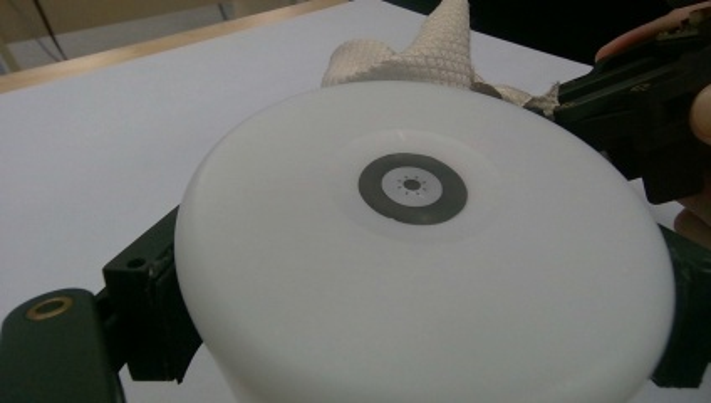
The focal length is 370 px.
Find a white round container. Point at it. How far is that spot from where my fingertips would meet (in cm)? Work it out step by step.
Where the fingertips would meet: pixel (387, 208), depth ≈ 11.2 cm
White round container: pixel (420, 252), depth ≈ 5.9 cm
Ahead = object depth - fingertip depth = 5.9 - 11.2 = -5.3 cm
Right of the fingertips ≈ 0.1 cm
Down from the fingertips ≈ 0.6 cm
Straight-line distance = √(ahead² + right² + down²) = √((-5.3)² + 0.1² + 0.6²) = 5.3 cm
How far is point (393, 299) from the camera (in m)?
0.05
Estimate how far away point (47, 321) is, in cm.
6.2
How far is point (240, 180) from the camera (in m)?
0.07
